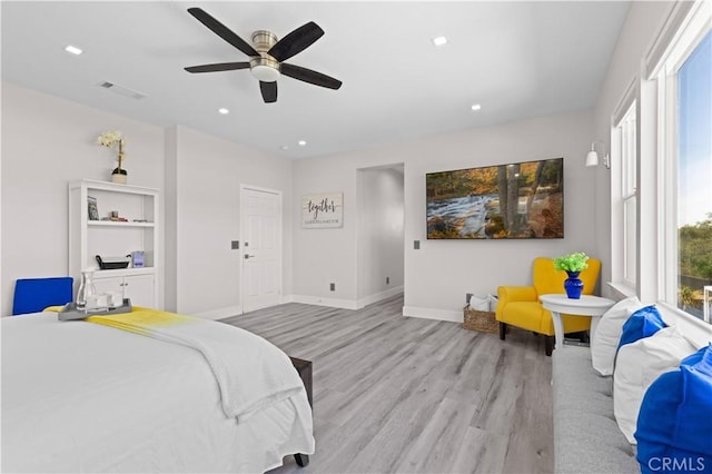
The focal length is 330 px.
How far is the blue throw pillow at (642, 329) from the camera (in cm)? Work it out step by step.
Opposite edges: (617, 347), (663, 319)
Real size ≈ 21.6 cm
Apparent size = √((663 - 617)² + (347 - 319)²) = 54 px
Distance = focal length · real size / apparent size = 330 · 21.6 / 54 = 132.0 cm
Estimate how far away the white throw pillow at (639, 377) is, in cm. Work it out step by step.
Opposite edges: (678, 330), (616, 423)
Real size ≈ 36.6 cm
Apparent size = √((678 - 616)² + (423 - 330)²) = 112 px
Distance = focal length · real size / apparent size = 330 · 36.6 / 112 = 107.8 cm
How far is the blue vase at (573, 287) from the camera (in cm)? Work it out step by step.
Opposite edges: (574, 271), (574, 299)
Real size ≈ 23.3 cm
Apparent size = 299 - 271 = 28 px
Distance = focal length · real size / apparent size = 330 · 23.3 / 28 = 274.6 cm
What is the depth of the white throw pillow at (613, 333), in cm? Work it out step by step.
Opposite edges: (636, 296), (600, 374)
Real size ≈ 41.6 cm
Apparent size = √((636 - 600)² + (374 - 296)²) = 86 px
Distance = focal length · real size / apparent size = 330 · 41.6 / 86 = 159.6 cm
